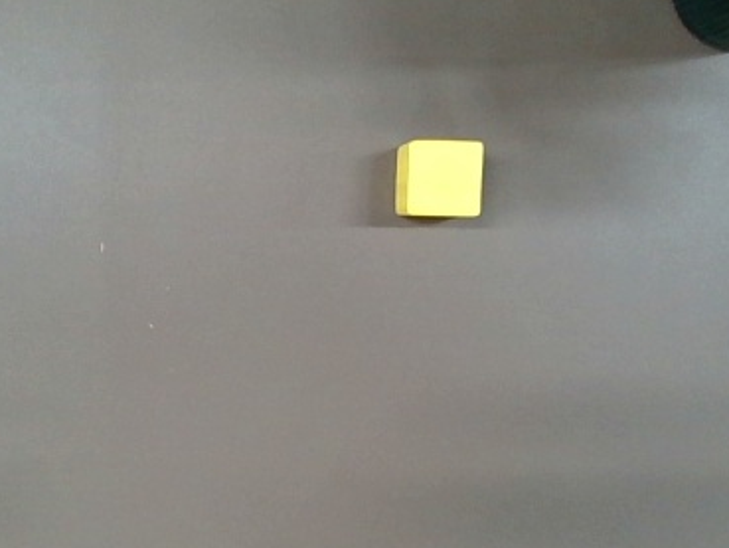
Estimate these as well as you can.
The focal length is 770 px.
measured depth of the block near (443, 181) = 52.7 cm
measured depth of point (556, 97) = 58.4 cm
measured depth of point (269, 26) = 55.5 cm
measured depth of point (619, 357) = 60.3 cm
measured depth of point (253, 268) = 56.4 cm
